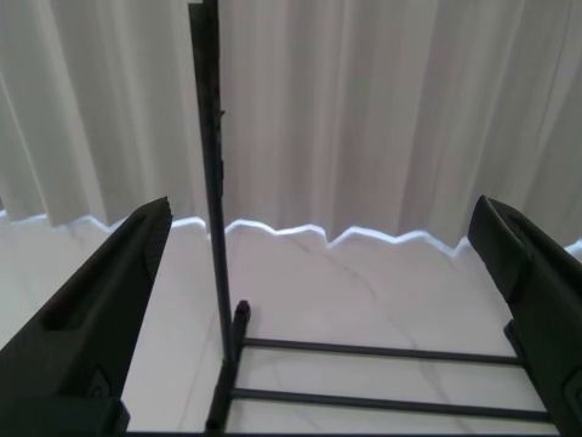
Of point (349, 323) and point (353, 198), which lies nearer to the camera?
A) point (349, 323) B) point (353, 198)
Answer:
A) point (349, 323)
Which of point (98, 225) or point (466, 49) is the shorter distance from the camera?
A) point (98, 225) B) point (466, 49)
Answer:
B) point (466, 49)
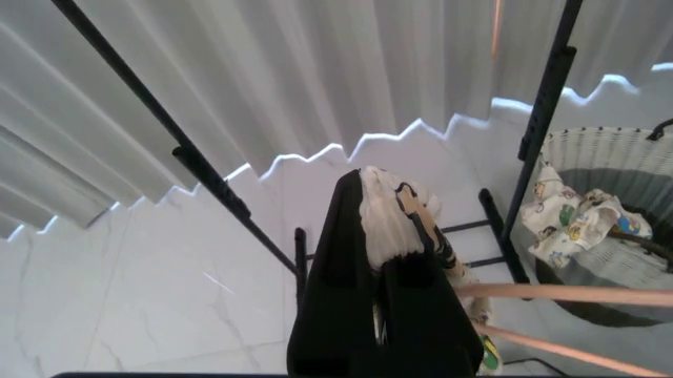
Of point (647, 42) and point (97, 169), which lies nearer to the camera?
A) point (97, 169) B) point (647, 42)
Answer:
B) point (647, 42)
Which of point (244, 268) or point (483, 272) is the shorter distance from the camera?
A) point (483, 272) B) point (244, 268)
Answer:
A) point (483, 272)
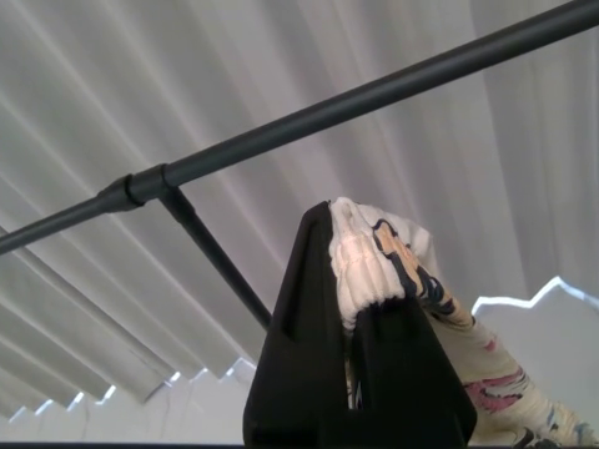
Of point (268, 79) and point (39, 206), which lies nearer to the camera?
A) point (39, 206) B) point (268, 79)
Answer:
B) point (268, 79)
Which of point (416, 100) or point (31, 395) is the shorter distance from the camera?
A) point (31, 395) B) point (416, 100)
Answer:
B) point (416, 100)
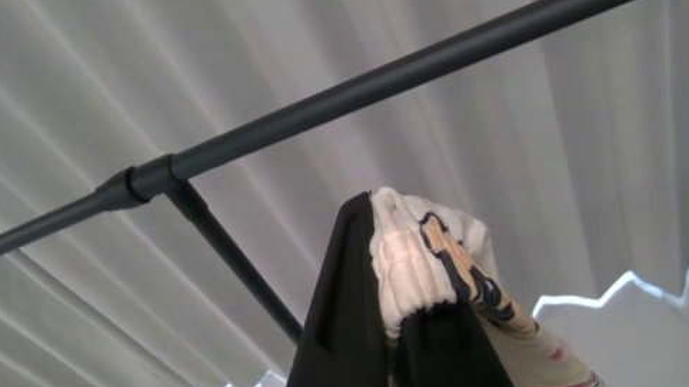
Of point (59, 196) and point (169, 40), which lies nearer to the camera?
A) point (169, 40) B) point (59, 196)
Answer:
A) point (169, 40)
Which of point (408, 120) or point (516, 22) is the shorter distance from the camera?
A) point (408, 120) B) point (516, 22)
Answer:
B) point (516, 22)
